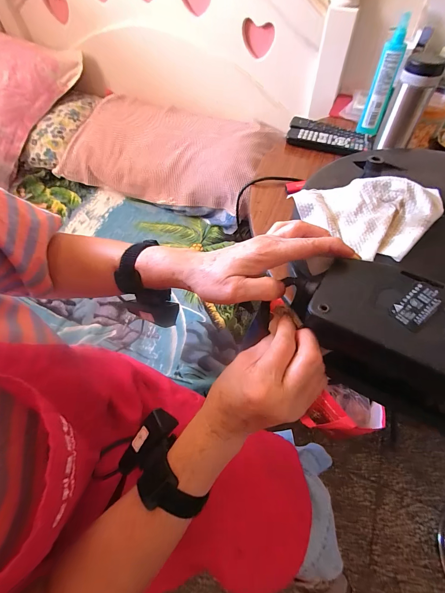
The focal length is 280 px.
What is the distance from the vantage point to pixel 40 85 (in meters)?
0.948

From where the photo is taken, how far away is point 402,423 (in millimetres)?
927

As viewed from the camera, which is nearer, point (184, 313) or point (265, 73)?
point (184, 313)

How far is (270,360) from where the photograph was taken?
9.27 inches

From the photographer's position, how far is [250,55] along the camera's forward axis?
0.793 metres

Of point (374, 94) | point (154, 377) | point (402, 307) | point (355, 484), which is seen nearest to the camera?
point (402, 307)

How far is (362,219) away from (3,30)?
1.379m

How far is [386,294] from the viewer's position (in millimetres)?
244

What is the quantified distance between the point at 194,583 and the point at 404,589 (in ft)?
1.942

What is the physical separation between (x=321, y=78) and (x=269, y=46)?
0.170 metres

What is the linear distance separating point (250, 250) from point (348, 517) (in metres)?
0.999

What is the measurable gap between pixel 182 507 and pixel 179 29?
112.0 centimetres

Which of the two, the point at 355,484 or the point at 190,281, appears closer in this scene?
the point at 190,281

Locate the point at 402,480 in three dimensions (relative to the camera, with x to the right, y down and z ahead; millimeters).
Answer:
(608, 619, 858)

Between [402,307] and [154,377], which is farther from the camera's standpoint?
[154,377]

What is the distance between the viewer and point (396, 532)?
78.9 centimetres

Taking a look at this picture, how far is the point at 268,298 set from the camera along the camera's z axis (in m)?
0.259

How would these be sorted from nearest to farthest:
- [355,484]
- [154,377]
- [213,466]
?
1. [213,466]
2. [154,377]
3. [355,484]

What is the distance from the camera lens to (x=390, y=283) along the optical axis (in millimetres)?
250

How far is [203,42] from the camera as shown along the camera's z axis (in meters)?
0.825

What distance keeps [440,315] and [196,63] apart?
3.284 feet

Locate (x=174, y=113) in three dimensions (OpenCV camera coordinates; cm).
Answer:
(-14.6, -59.2, 92.6)

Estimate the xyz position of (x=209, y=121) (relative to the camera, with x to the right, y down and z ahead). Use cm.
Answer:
(-3.2, -55.1, 89.5)
